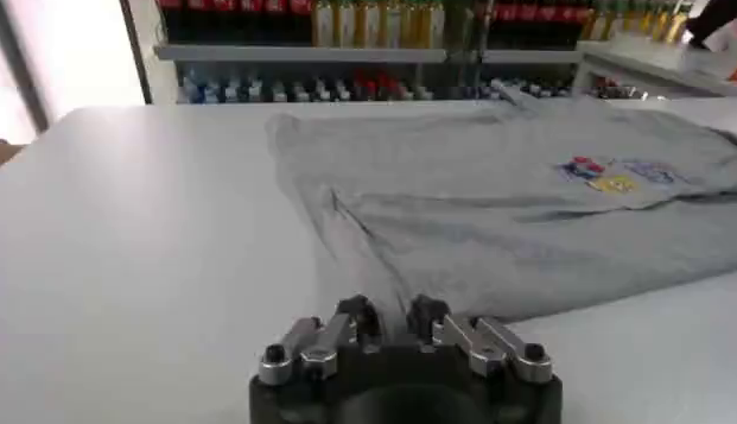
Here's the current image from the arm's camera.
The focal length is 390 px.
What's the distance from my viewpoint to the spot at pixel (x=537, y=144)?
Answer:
0.452 m
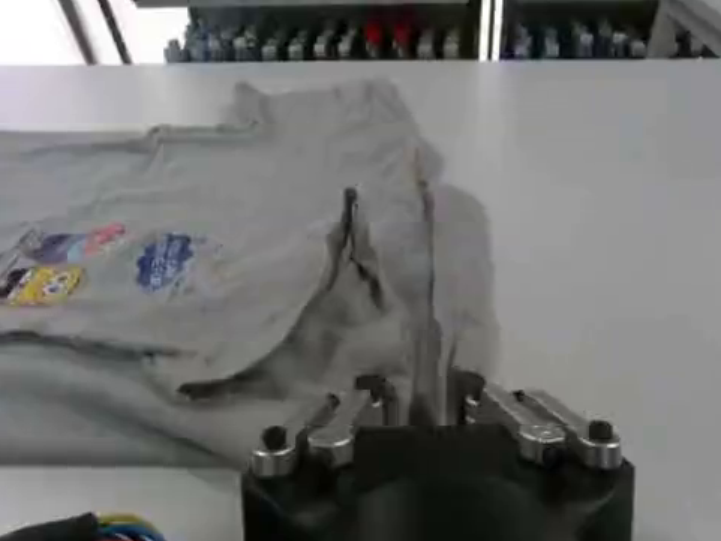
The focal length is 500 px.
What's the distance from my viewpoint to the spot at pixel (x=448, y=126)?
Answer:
0.480 m
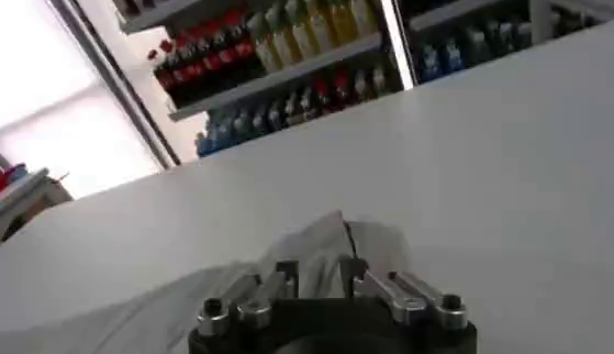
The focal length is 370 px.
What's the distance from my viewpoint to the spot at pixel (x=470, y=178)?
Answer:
0.346 m
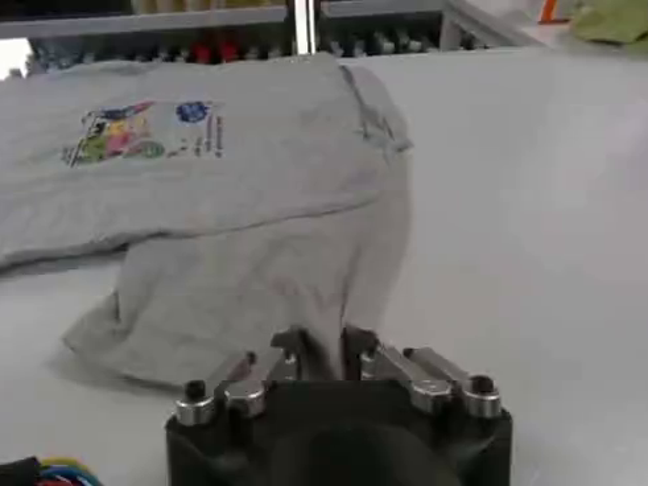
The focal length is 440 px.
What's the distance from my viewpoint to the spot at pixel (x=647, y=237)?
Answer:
0.285 m
